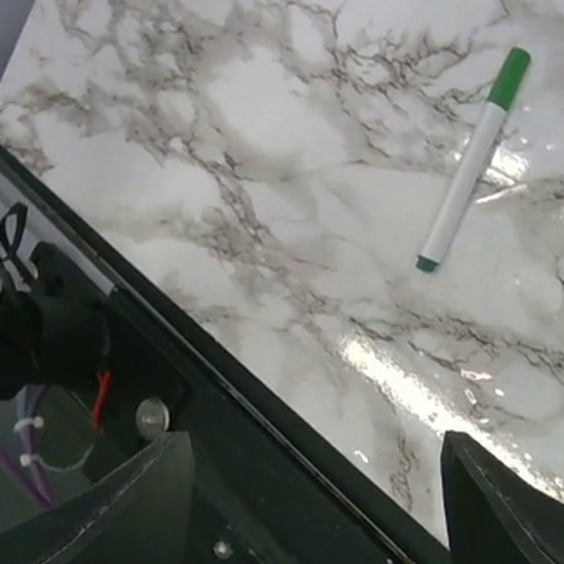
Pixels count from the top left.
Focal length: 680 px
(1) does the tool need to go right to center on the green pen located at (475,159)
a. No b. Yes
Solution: b
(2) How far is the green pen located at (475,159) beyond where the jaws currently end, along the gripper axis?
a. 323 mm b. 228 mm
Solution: b
